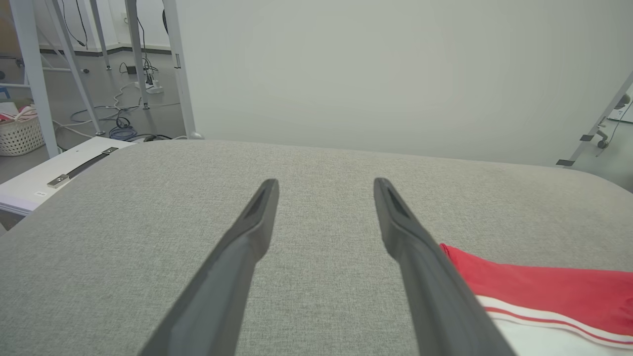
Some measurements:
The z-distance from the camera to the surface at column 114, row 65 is 205cm.
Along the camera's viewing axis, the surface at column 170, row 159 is 38cm out.
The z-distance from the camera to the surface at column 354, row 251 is 26cm.
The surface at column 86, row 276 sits 21cm from the camera.
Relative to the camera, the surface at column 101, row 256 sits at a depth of 23cm.
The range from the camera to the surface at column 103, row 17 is 209cm.
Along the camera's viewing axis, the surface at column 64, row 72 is 191cm out.
